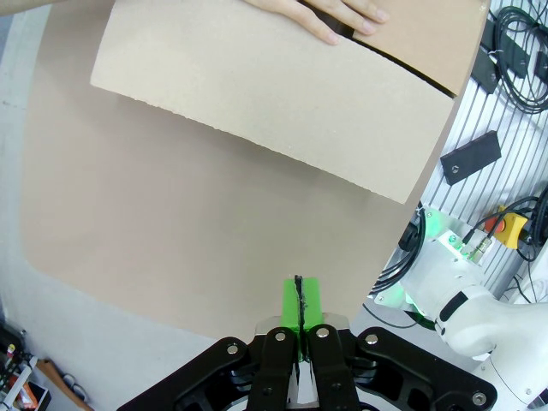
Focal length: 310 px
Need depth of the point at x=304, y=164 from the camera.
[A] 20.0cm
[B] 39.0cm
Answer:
B
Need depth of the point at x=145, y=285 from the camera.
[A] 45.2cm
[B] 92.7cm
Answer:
A
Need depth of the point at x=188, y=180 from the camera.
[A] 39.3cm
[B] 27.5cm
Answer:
A
